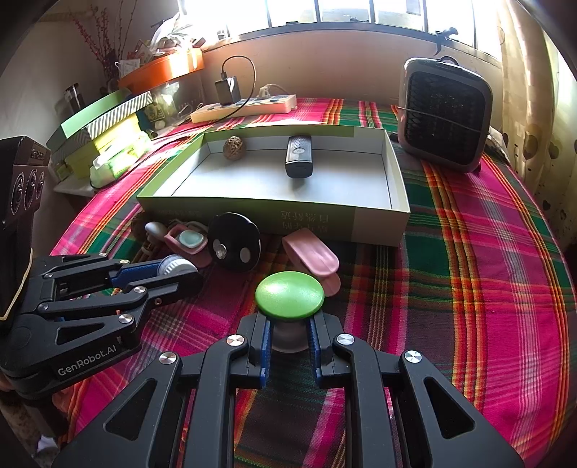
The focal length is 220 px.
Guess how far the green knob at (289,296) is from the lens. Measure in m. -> 0.100 meters.
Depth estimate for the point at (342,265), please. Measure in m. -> 0.148 meters.
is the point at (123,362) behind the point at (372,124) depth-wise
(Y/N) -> N.
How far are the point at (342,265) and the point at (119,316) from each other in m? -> 0.137 meters.
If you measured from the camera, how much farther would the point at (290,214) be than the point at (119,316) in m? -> 0.074 meters.
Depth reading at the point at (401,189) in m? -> 0.145 meters.
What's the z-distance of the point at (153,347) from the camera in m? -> 0.120 meters.
